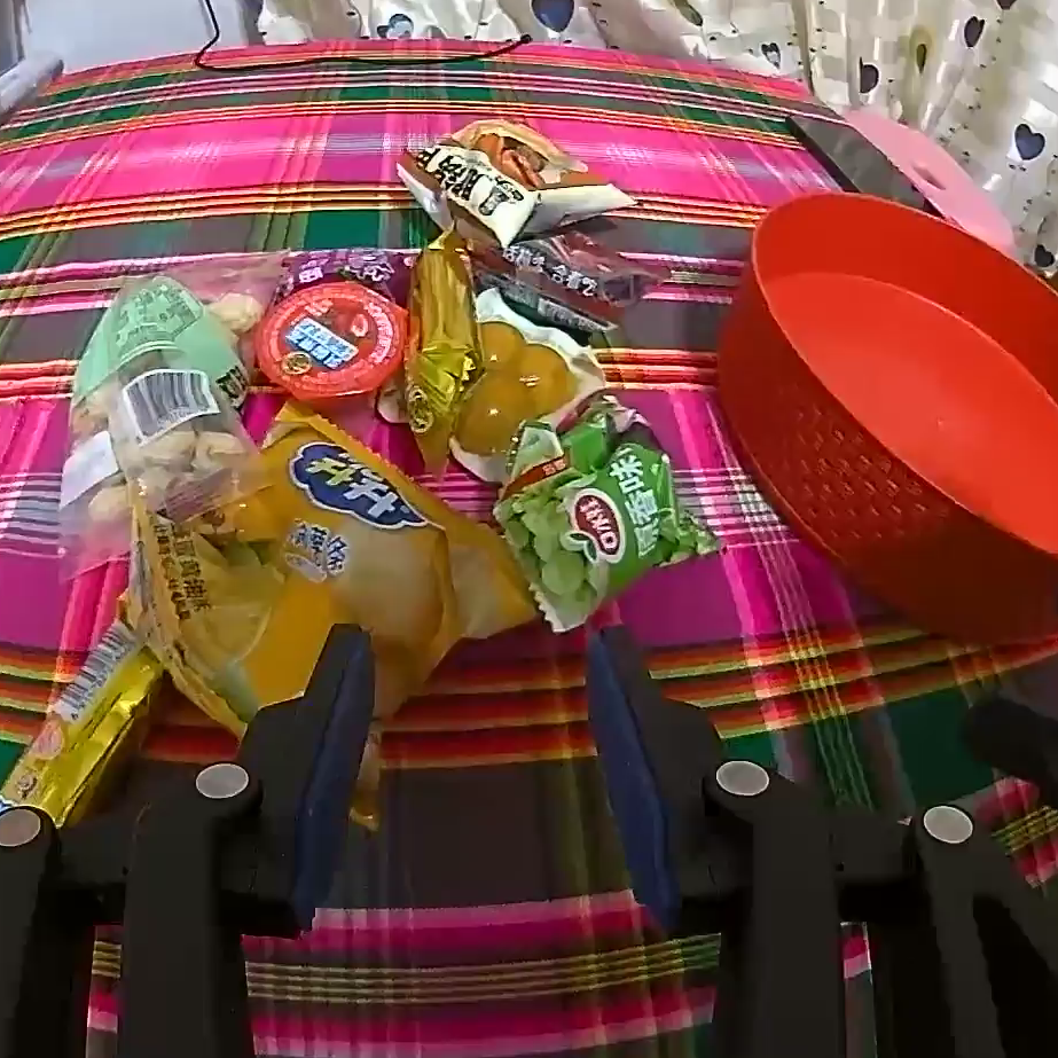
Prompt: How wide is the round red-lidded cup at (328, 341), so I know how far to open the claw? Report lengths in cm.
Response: approximately 4.7 centimetres

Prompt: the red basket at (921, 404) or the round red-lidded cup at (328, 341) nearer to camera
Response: the round red-lidded cup

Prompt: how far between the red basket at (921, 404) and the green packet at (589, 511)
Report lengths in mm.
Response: approximately 191 millimetres

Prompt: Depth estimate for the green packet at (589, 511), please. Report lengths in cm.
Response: approximately 18.1 centimetres

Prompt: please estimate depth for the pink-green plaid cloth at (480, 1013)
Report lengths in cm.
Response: approximately 12.7 centimetres

